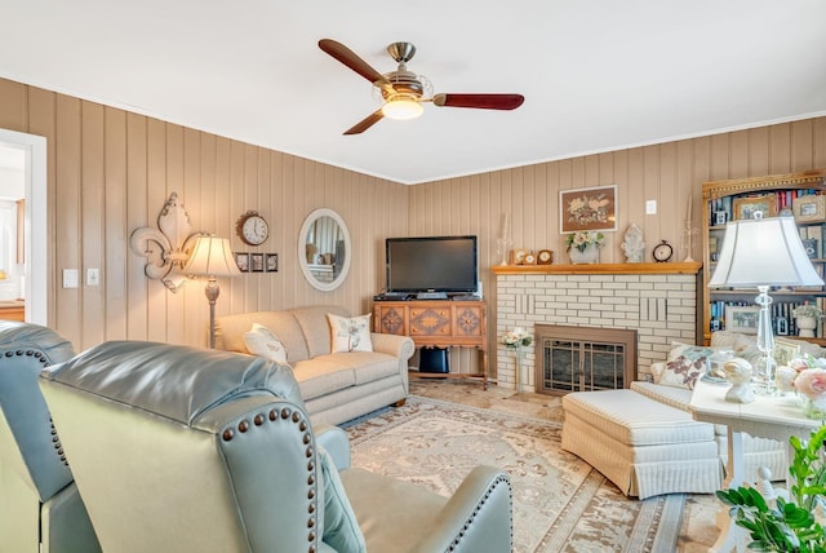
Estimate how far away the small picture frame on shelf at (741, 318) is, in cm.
356.6
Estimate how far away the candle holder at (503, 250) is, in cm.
493.0
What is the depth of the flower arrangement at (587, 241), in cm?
432.8
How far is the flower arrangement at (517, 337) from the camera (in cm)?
461.7
